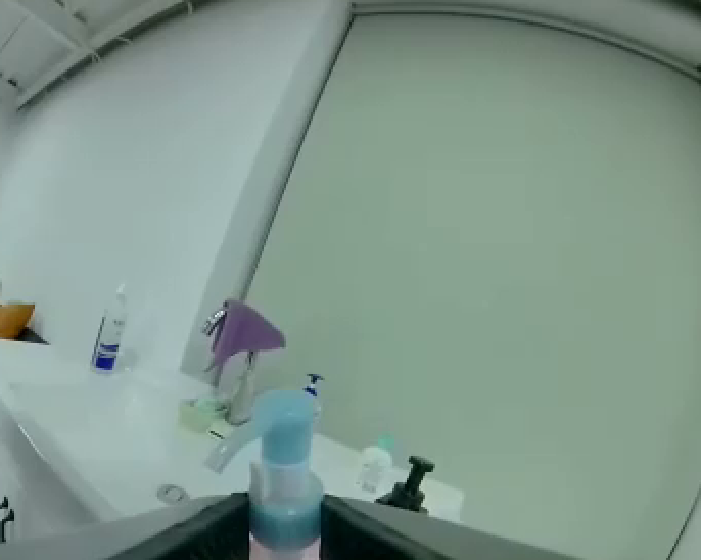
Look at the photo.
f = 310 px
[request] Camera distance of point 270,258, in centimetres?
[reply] Estimated at 101.2cm.
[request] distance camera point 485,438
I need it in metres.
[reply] Estimated at 0.715m.
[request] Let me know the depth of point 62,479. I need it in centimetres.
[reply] 17.9cm.
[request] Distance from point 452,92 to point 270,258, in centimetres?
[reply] Somewhere around 87.0cm.
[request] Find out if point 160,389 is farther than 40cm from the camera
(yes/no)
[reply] yes
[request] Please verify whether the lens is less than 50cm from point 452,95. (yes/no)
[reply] no
